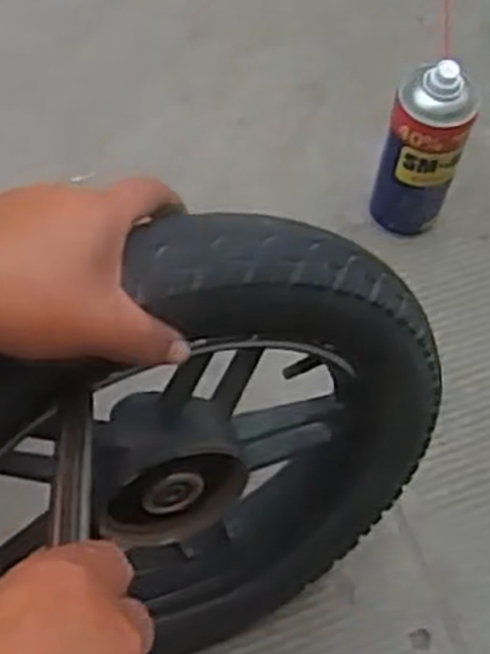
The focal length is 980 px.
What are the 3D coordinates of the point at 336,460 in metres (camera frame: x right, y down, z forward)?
(0.060, 0.087, 0.656)

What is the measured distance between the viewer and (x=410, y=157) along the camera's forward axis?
789mm

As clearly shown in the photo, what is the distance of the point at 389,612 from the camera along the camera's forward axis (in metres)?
0.732

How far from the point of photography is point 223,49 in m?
0.990

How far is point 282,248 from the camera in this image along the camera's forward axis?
18.74 inches

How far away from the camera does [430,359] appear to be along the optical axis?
56.5 centimetres

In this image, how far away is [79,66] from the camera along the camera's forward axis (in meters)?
0.989

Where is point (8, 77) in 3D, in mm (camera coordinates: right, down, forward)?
(-241, -254, 982)

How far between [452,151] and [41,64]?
44.8 cm

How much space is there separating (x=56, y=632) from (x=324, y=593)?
468 millimetres

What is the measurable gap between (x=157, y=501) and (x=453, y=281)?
1.298ft

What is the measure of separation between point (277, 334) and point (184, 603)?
0.841 ft

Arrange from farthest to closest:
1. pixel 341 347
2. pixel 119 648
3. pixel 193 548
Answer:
pixel 193 548 → pixel 341 347 → pixel 119 648

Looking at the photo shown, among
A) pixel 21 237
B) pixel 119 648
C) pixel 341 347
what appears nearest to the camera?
pixel 119 648

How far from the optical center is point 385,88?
947mm

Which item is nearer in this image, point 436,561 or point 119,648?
point 119,648

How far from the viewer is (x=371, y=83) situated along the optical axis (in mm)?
952

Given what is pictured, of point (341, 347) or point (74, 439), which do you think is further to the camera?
point (341, 347)

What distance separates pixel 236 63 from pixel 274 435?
1.572ft

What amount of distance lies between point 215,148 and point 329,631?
46.2 cm

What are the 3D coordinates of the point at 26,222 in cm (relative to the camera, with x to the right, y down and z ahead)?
(-9.2, -4.5, 41.2)

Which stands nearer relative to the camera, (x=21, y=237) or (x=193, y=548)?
(x=21, y=237)

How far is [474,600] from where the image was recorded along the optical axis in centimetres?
73.9
